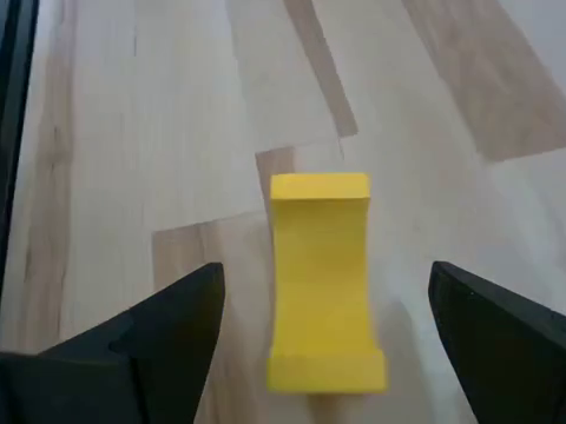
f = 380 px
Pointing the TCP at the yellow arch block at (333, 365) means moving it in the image down.
